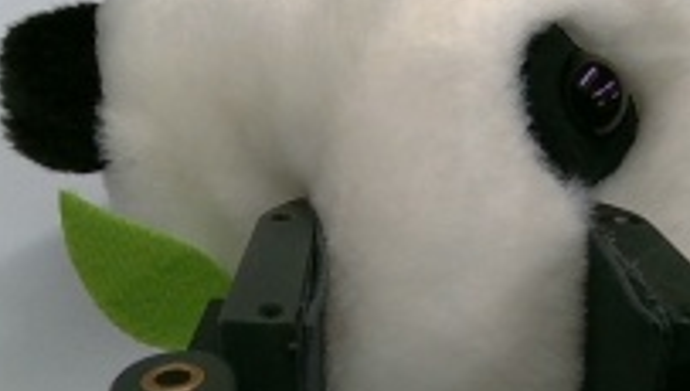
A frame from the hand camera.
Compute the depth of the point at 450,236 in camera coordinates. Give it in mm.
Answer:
80 millimetres from the camera.
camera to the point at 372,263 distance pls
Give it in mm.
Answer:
Close to 82 millimetres.
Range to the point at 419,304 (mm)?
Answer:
About 81 millimetres.
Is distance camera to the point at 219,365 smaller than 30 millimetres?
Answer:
no
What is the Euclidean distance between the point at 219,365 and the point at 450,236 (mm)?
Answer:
Roughly 28 millimetres.
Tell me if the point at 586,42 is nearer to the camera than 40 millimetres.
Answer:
no
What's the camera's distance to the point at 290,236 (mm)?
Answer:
Around 85 millimetres.
